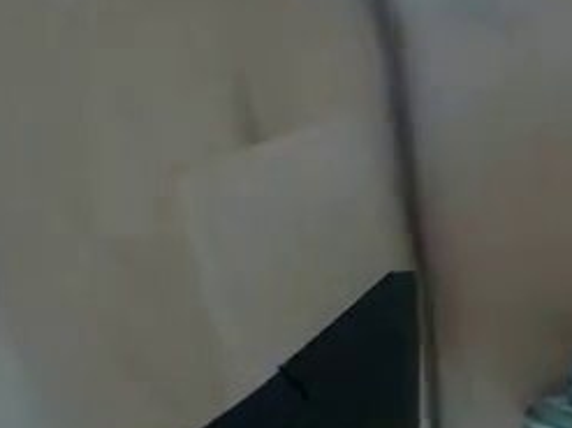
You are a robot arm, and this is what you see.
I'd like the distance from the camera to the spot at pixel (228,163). 153mm.
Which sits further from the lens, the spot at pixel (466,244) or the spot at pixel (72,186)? The spot at pixel (72,186).
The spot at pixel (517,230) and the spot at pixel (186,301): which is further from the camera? The spot at pixel (186,301).
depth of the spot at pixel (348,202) 145mm.
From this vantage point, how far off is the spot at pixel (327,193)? 147mm.
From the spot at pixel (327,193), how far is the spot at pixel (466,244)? 28mm.
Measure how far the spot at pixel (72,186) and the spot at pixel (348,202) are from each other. 58mm.
